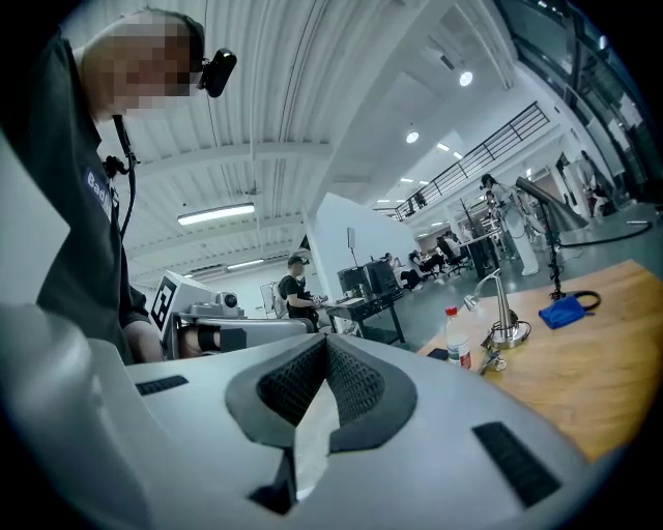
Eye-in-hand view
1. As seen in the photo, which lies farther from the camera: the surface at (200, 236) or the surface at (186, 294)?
The surface at (200, 236) is further away.
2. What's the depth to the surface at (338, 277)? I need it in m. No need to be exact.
I'd estimate 3.4 metres.
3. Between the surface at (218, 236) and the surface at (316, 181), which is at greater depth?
The surface at (218, 236) sits farther back.
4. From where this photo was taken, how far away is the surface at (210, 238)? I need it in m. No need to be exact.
3.0 metres.
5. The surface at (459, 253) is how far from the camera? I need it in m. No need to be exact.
I'd estimate 3.2 metres.
